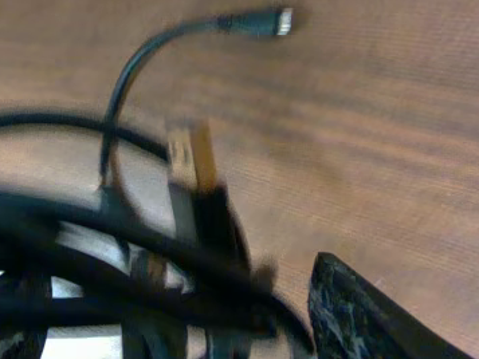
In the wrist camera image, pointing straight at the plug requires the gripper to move up.
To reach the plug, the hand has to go right.
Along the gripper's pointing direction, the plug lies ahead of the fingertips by 17.4 centimetres.
